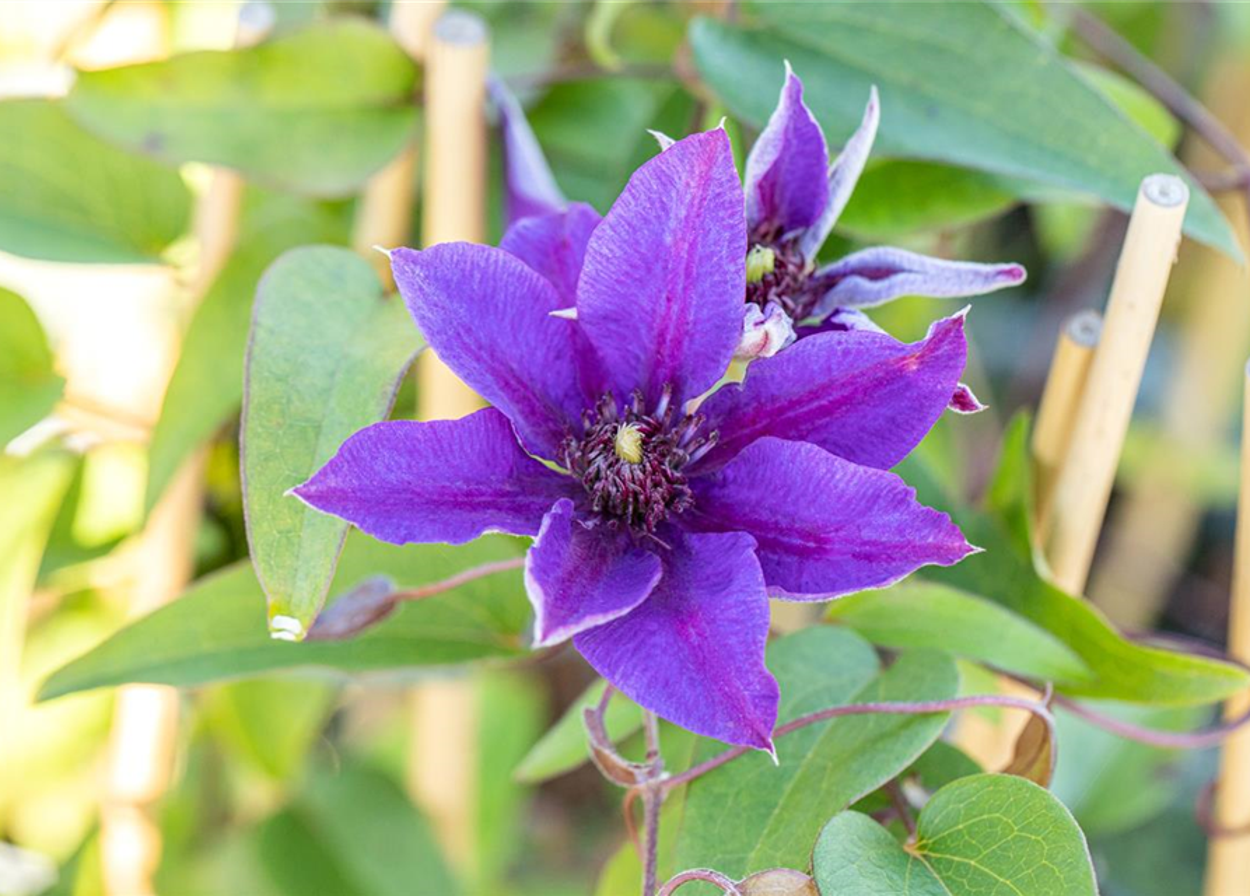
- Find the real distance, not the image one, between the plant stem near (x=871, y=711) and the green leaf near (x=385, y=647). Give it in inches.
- 3.6 inches
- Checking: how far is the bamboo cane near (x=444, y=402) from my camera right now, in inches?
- 15.3 inches
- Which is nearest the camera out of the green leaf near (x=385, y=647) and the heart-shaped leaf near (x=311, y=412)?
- the heart-shaped leaf
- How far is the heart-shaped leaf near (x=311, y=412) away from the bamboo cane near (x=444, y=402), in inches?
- 3.6 inches
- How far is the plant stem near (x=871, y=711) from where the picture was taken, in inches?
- 12.3 inches
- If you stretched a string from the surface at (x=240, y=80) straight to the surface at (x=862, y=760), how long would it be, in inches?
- 7.0 inches
